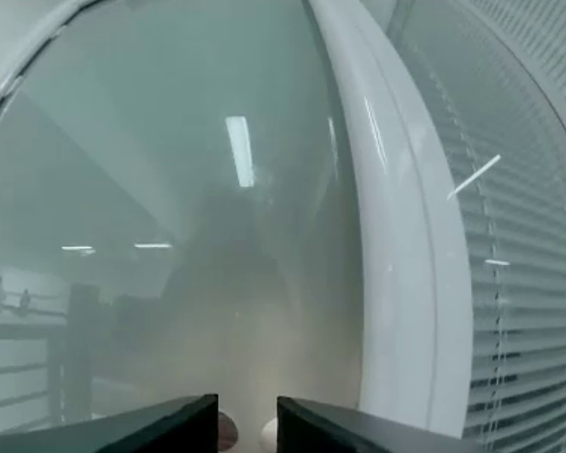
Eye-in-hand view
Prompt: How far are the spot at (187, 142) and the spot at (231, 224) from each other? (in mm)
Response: 118 millimetres

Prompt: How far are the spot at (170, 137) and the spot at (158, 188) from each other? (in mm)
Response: 69 millimetres

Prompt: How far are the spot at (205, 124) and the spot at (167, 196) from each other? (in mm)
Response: 99 millimetres

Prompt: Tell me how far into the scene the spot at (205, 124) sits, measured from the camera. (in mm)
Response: 255 millimetres

